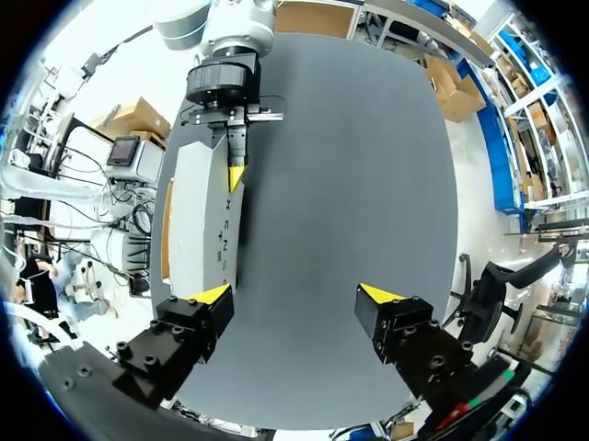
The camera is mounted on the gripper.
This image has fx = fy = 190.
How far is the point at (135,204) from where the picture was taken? around 92.8cm
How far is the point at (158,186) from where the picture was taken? around 33.9cm
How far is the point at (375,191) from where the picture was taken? around 35.2cm
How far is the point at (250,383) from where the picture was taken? around 31.3cm
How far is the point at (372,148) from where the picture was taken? around 35.9cm
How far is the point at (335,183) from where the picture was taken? around 35.0cm
